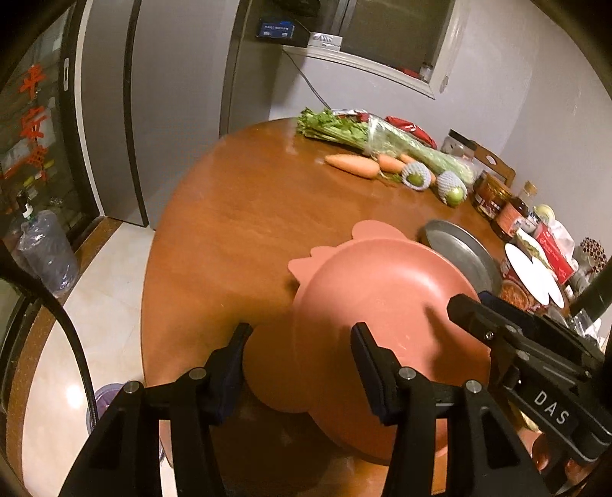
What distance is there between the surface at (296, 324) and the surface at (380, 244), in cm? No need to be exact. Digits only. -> 9
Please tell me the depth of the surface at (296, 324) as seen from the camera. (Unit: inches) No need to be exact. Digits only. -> 4
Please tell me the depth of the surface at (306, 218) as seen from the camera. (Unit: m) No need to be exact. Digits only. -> 0.25
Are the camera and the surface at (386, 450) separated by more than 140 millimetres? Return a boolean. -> False
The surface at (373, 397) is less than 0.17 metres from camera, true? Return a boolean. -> True
